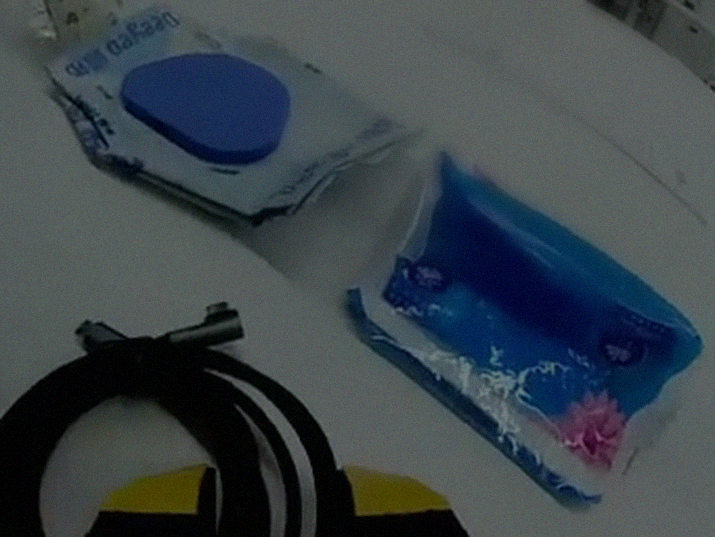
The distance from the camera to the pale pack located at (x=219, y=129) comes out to 7.7 inches.
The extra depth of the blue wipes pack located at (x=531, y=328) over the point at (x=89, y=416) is 1.6 inches.
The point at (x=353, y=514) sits 3.4 inches from the camera.
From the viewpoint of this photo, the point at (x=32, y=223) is 6.2 inches away.
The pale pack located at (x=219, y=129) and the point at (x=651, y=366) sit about 8.4 inches from each other.
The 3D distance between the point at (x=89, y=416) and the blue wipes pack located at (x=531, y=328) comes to 6.3 inches.
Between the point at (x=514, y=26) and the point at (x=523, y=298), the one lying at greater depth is the point at (x=514, y=26).
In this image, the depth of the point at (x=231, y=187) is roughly 6.9 inches.
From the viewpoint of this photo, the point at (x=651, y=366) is 5.6 inches away.
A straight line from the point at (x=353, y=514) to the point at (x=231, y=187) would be 5.3 inches long.
